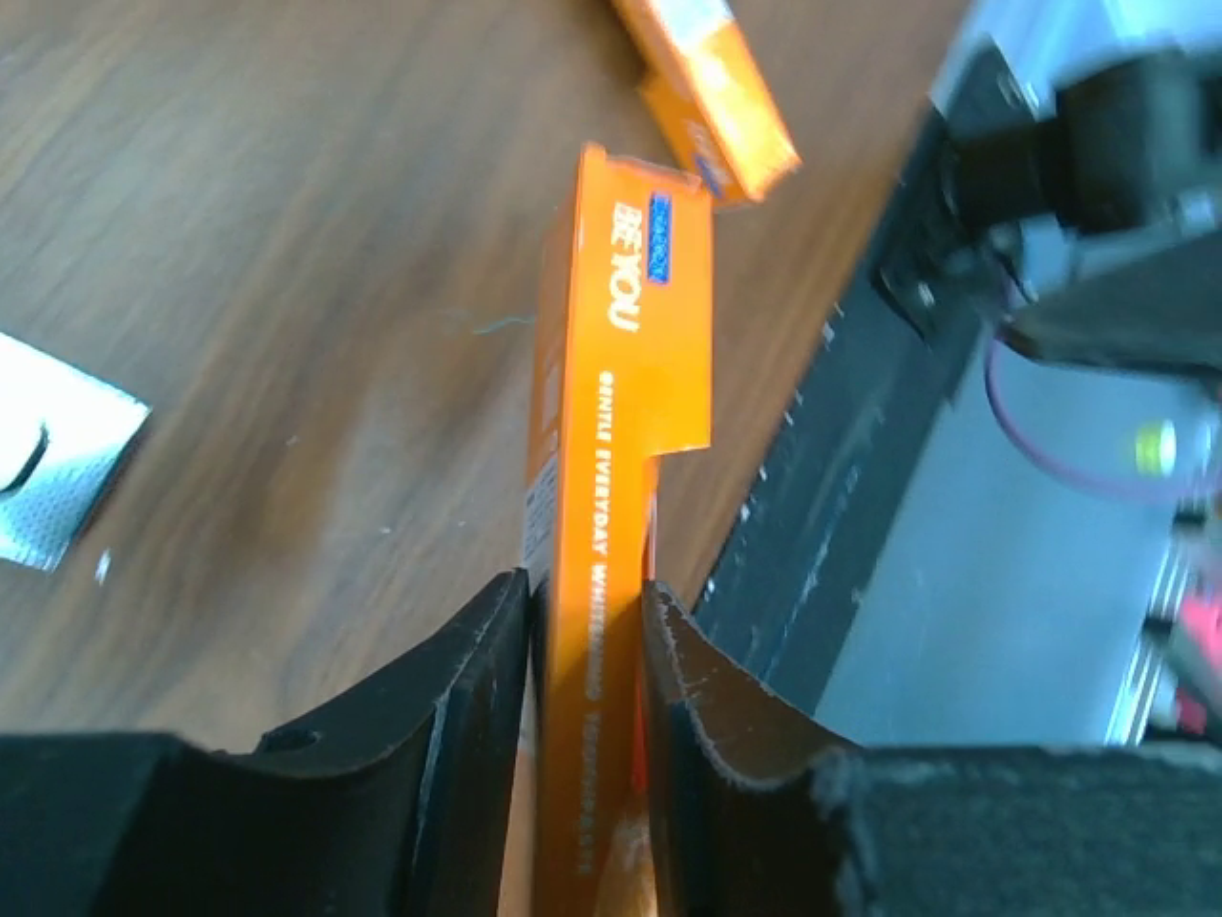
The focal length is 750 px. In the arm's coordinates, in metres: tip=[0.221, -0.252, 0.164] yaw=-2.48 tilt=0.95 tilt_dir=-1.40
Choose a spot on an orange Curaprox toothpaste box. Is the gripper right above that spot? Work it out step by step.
Orange Curaprox toothpaste box: pixel (621, 396)
Spot straight below the gripper: (581, 587)
Error right in the picture ≈ 0.004 m
Error up in the picture ≈ 0.038 m
Picture right, in the arm's axes = (cos(yaw), sin(yaw)) = (cos(-2.48), sin(-2.48)) = (-0.789, -0.614)
Picture up, in the arm's axes = (-sin(yaw), cos(yaw)) = (0.614, -0.789)
Move = error right × picture right + error up × picture up = 0.004 × (-0.789, -0.614) + 0.038 × (0.614, -0.789) = (0.020, -0.032) m
Goal = tip + move = (0.221, -0.252) + (0.020, -0.032) = (0.241, -0.284) m
Length of the move = √(0.020² + (-0.032)²) = 0.038 m
Lined up (within 0.02 m)? 0.038 ≥ 0.02, so no
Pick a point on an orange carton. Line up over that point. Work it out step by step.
Orange carton: pixel (707, 94)
Spot straight below the gripper: (581, 587)
Error right in the picture ≈ 0.132 m
Error up in the picture ≈ 0.174 m
Picture right, in the arm's axes = (cos(yaw), sin(yaw)) = (cos(-2.48), sin(-2.48)) = (-0.789, -0.614)
Picture up, in the arm's axes = (-sin(yaw), cos(yaw)) = (0.614, -0.789)
Move = error right × picture right + error up × picture up = 0.132 × (-0.789, -0.614) + 0.174 × (0.614, -0.789) = (0.003, -0.218) m
Goal = tip + move = (0.221, -0.252) + (0.003, -0.218) = (0.224, -0.470) m
Length of the move = √(0.003² + (-0.218)²) = 0.218 m
Lined up to begin with (within 0.02 m)? 0.218 ≥ 0.02, so no
